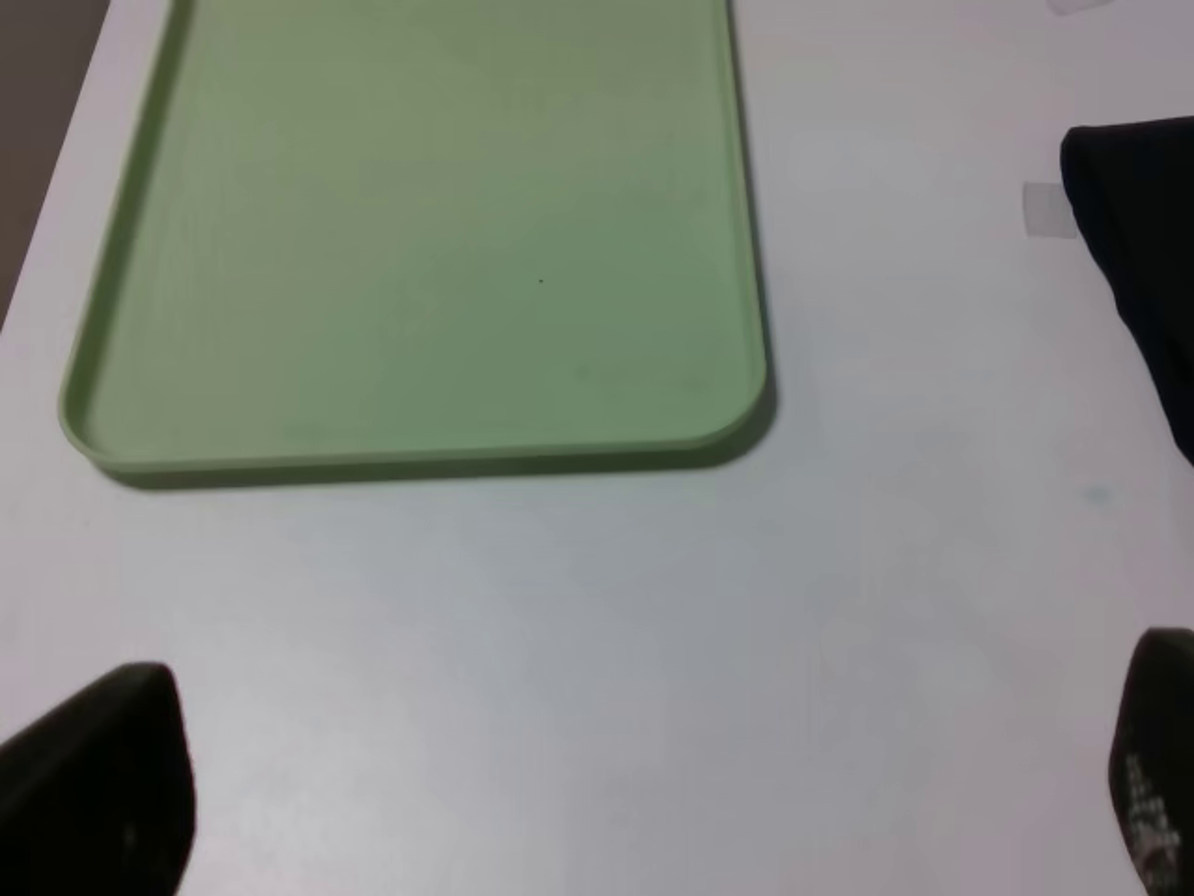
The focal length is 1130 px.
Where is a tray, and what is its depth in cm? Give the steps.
Position in the image: (430, 224)
Edges: (105, 244), (756, 244)
Span in pixels = 756 − 105 = 651 px
Physical span ≈ 25.7 cm
Depth = focal length × physical span / span in pixels = 1130 × 25.7 / 651 = 44.6 cm
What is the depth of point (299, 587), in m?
0.376
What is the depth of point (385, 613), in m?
0.369
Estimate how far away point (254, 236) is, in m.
0.459
